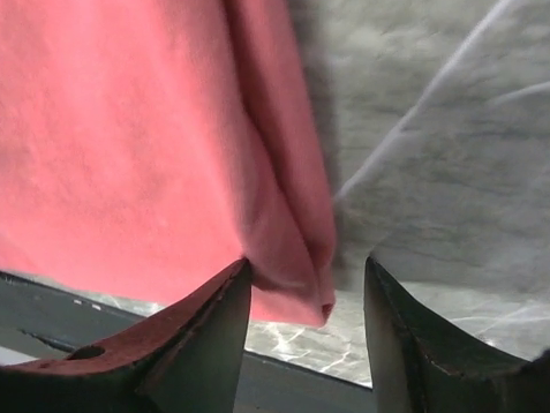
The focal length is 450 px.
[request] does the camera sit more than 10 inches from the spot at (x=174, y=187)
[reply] nope
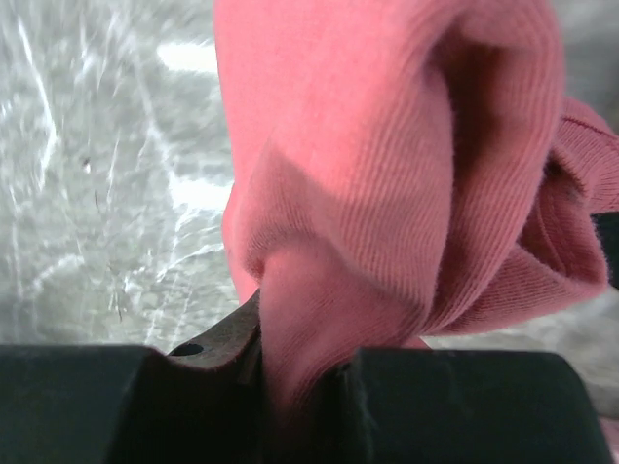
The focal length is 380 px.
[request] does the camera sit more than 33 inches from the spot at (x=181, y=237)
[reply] nope
